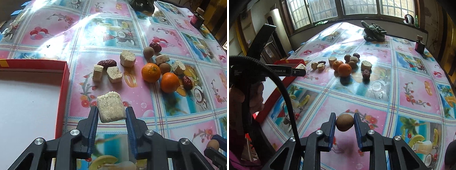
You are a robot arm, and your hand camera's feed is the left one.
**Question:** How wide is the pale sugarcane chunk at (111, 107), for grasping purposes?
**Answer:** 2.5 centimeters wide.

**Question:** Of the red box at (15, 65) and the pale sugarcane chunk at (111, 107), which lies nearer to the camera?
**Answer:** Closer: the pale sugarcane chunk

